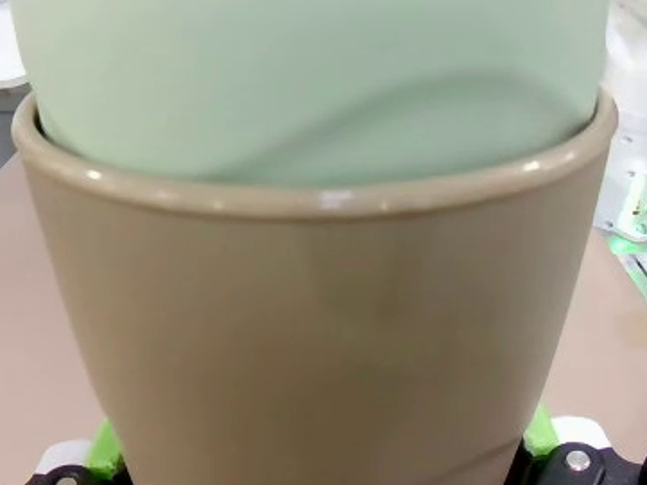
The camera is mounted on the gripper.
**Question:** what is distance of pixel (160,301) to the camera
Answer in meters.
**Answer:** About 0.069 m from the camera.

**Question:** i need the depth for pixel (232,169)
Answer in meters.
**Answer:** I'd estimate 0.063 m.

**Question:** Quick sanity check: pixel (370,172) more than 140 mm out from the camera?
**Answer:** No.

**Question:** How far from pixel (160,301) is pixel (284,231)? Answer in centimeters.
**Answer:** Close to 1.7 cm.

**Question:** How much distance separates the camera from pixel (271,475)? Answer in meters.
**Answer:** Roughly 0.081 m from the viewpoint.

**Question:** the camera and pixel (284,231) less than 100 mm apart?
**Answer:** Yes.

